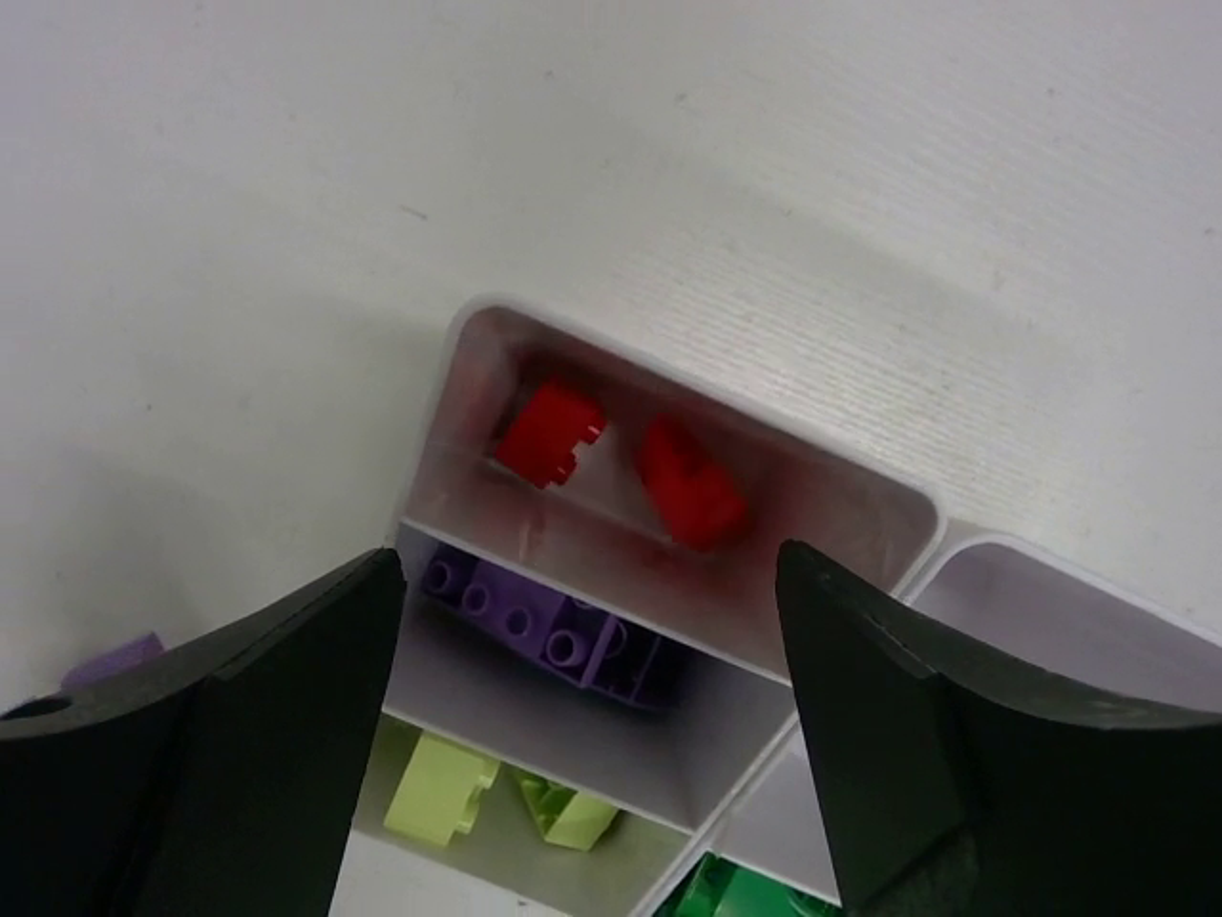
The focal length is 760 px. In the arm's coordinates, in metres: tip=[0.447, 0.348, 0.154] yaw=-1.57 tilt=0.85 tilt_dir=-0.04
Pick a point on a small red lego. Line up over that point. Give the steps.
Small red lego: at (558, 419)
Going straight down, the gripper lands at: (587, 535)
Gap right in the image ~ -0.008 m
Gap up in the image ~ 0.030 m
Image right, in the arm's axes = (cos(yaw), sin(yaw)) = (cos(-1.57), sin(-1.57)) = (0.001, -1.000)
Image up, in the arm's axes = (-sin(yaw), cos(yaw)) = (1.000, 0.001)
Move = gap right * image right + gap up * image up = -0.008 * (0.001, -1.000) + 0.030 * (1.000, 0.001) = (0.030, 0.008) m
Target = tip + move = (0.447, 0.348) + (0.030, 0.008) = (0.477, 0.356) m
Distance to move = sqrt(0.030**2 + 0.008**2) = 0.031 m
Lined up to begin with (within 0.02 m)? 0.031 >= 0.02, so no
